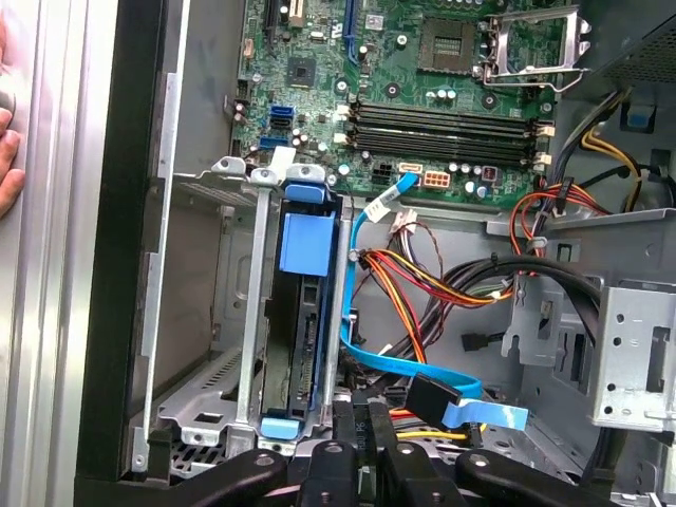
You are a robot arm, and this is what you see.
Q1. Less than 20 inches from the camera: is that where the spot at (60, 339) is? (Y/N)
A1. Y

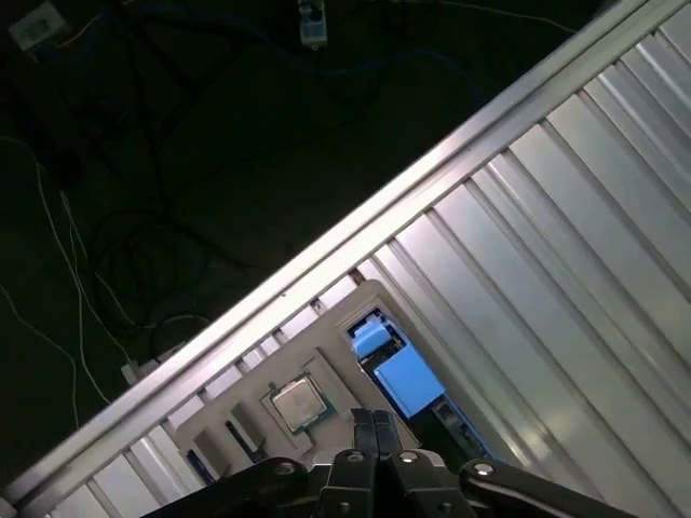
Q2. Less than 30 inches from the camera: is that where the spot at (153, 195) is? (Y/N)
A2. N

